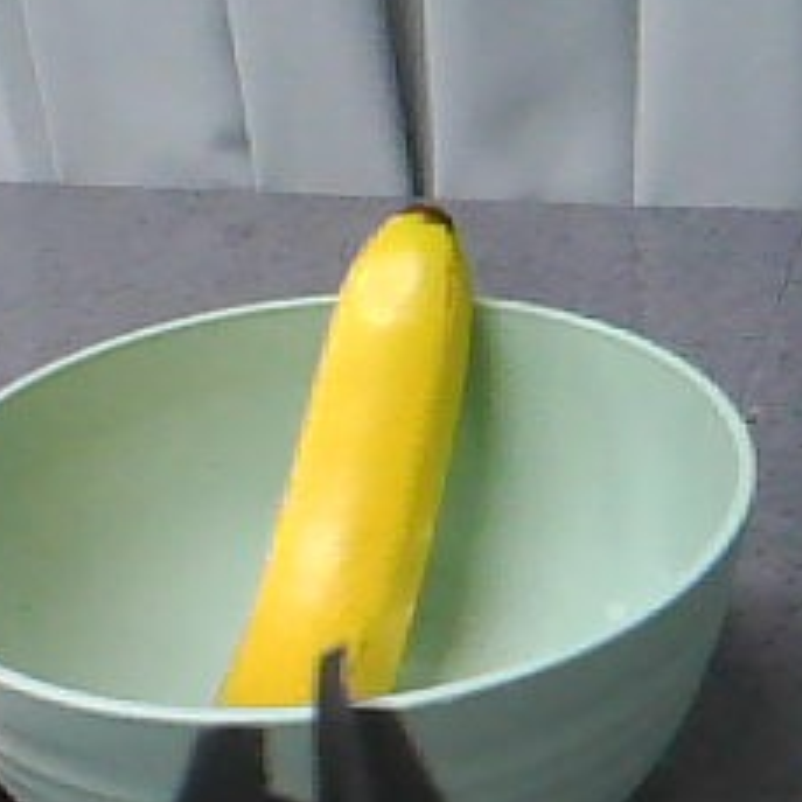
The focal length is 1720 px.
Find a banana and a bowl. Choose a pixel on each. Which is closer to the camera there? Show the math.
Banana: pixel (341, 579), depth ≈ 42.2 cm
Bowl: pixel (78, 534), depth ≈ 46.5 cm
Depths: 42.2 < 46.5
Closer to the camera: banana
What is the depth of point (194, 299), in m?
0.762
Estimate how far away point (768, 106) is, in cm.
77.1
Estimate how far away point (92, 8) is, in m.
0.874
